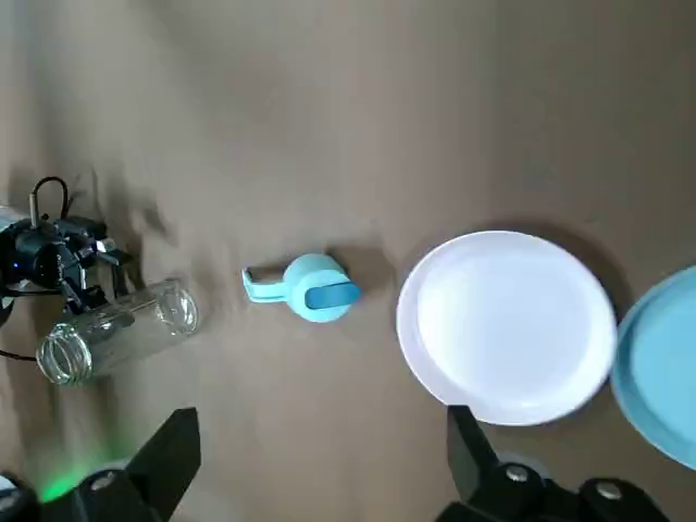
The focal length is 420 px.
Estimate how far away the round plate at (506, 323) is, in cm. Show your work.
True size ≈ 18.5 cm
Edge pixels: (407, 280), (607, 374)
Size in pixels = √((607 − 407)² + (374 − 280)²) = 221 px
Distance = focal length × true size ÷ size in pixels = 420 × 18.5 ÷ 221 = 35.2 cm
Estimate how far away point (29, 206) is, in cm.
64.3
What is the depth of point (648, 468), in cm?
36.6
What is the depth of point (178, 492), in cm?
12.3
